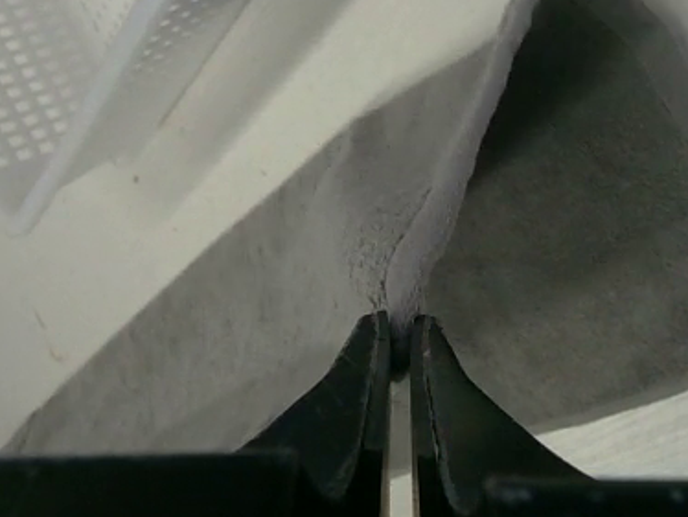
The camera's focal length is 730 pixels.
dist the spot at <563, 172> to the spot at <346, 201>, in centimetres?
12.2 centimetres
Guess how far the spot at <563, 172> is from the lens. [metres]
0.295 metres
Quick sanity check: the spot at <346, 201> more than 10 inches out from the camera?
Yep
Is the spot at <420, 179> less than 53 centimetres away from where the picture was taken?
Yep
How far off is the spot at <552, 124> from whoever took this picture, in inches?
11.4 inches
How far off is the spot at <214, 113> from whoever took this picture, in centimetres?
43.7 centimetres
